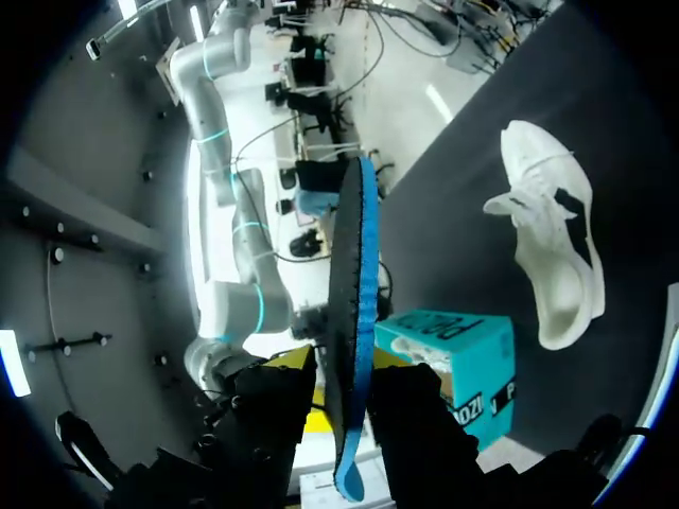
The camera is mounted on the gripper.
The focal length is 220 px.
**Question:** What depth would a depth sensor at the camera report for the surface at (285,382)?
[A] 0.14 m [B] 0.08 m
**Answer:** [B] 0.08 m

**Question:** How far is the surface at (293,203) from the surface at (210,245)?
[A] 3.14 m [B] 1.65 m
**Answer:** [B] 1.65 m

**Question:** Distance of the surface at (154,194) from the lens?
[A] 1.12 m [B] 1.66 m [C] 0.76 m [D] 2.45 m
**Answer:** [D] 2.45 m

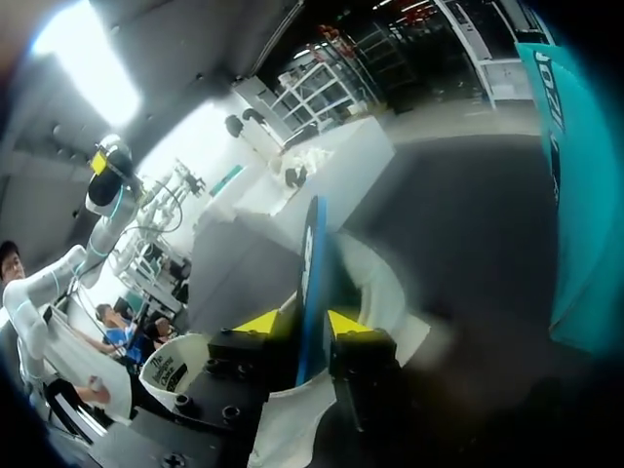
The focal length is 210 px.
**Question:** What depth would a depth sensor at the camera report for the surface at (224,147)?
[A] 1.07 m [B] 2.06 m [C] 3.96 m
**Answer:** [C] 3.96 m

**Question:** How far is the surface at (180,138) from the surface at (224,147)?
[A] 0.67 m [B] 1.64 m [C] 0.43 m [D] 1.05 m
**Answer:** [D] 1.05 m

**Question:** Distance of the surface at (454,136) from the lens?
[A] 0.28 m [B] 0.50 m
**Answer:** [A] 0.28 m

